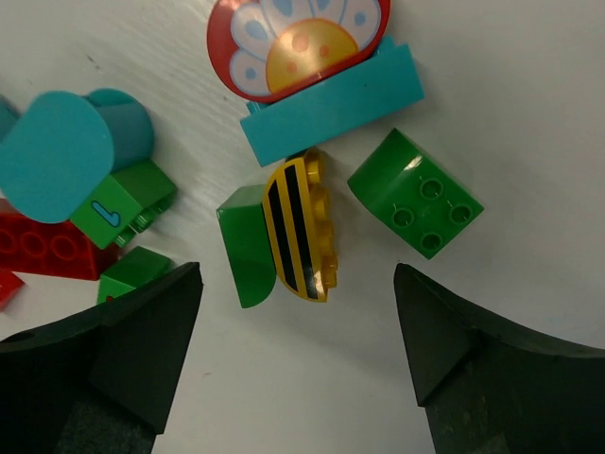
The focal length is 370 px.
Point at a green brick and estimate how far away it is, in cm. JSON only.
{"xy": [400, 184], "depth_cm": 15.0}
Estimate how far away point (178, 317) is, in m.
0.12
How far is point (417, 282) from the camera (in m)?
0.12
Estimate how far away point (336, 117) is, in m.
0.13
